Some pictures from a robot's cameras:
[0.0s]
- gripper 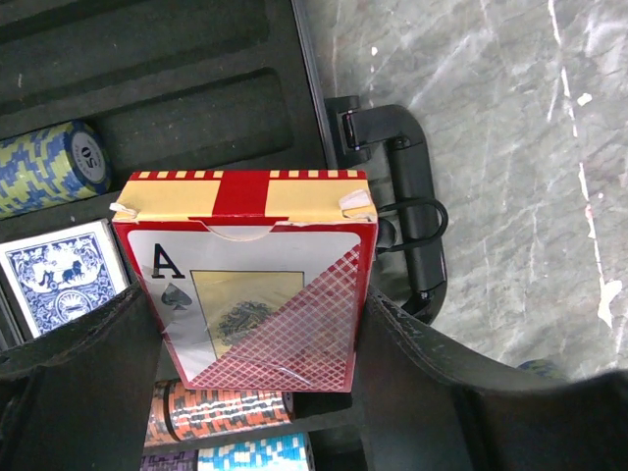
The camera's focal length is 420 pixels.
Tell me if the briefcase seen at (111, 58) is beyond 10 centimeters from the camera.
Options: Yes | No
Yes
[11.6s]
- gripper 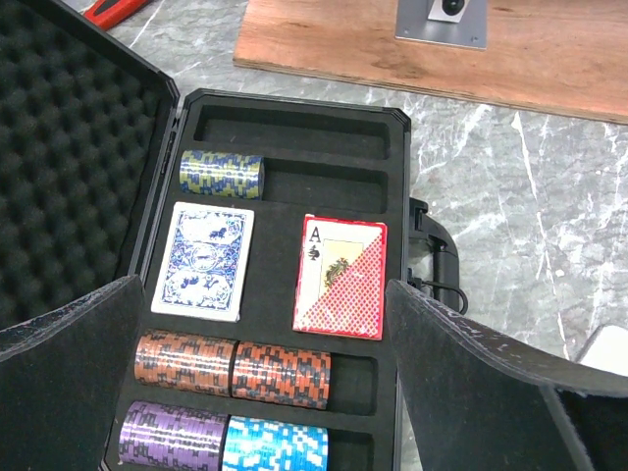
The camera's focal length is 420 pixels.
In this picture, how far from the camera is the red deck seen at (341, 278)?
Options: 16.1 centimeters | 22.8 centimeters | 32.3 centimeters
32.3 centimeters
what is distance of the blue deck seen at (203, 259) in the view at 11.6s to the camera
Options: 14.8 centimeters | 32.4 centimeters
32.4 centimeters
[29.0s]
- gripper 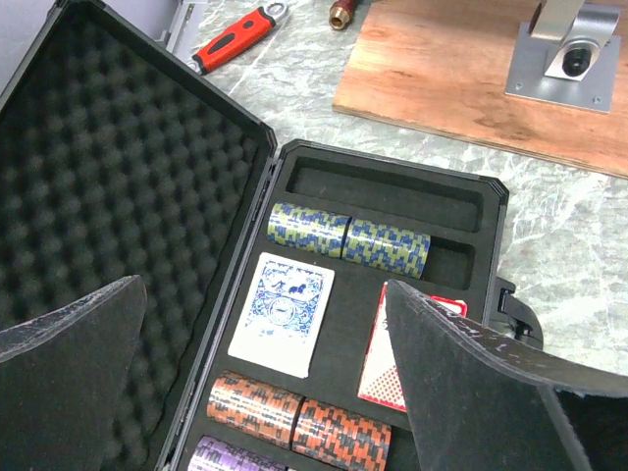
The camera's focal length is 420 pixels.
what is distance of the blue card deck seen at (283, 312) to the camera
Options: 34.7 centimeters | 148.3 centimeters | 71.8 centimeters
34.7 centimeters
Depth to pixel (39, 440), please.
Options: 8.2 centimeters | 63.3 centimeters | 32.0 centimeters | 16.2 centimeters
8.2 centimeters
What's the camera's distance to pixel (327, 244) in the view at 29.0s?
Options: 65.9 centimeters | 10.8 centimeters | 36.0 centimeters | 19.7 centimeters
36.0 centimeters
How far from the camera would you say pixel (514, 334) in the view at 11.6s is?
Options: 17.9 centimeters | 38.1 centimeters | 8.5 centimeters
38.1 centimeters
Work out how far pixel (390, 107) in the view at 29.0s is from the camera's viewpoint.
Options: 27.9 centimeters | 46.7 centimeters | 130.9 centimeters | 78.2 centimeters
46.7 centimeters
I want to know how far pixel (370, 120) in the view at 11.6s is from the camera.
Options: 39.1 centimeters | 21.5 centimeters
39.1 centimeters
